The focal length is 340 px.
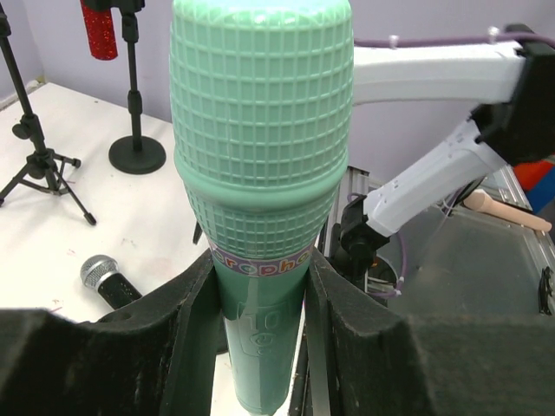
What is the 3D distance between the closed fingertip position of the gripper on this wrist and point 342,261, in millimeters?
475

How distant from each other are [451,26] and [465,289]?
0.50 metres

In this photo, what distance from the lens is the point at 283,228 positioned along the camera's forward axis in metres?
0.09

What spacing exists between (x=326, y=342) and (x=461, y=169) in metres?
0.41

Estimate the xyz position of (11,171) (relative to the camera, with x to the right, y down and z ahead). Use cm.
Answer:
(-48.3, -7.4, 60.5)

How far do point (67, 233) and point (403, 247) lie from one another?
63.1 cm

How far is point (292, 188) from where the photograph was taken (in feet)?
0.25

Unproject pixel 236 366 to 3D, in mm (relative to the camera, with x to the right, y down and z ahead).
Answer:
(-20, 72, 158)

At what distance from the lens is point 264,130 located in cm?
6.7

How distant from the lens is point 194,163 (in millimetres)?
76

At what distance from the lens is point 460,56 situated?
32.9 centimetres

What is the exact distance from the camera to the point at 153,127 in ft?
2.56

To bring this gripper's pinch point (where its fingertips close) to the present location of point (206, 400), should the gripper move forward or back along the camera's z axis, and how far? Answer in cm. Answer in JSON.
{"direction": "back", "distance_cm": 4.0}

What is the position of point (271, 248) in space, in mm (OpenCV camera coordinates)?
(-2, 10, 91)

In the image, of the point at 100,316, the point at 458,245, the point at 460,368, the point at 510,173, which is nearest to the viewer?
the point at 460,368

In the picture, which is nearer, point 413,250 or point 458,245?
point 413,250

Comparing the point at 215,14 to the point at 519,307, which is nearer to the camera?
the point at 215,14

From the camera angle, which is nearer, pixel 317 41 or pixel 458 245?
pixel 317 41

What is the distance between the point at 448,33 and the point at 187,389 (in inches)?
28.23

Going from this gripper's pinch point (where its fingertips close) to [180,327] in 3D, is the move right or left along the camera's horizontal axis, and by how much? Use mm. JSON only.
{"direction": "left", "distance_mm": 17}

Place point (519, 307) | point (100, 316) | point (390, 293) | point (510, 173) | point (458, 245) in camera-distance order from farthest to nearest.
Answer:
1. point (510, 173)
2. point (458, 245)
3. point (519, 307)
4. point (390, 293)
5. point (100, 316)

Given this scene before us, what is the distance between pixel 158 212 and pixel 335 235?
1.123 ft

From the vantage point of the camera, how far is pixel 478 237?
0.80 meters

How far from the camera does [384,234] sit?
52.0 cm

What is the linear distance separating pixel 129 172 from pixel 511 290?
82.3 centimetres

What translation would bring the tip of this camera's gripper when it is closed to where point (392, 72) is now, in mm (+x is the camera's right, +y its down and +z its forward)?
(123, -163, 199)

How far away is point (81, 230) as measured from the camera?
1.838ft
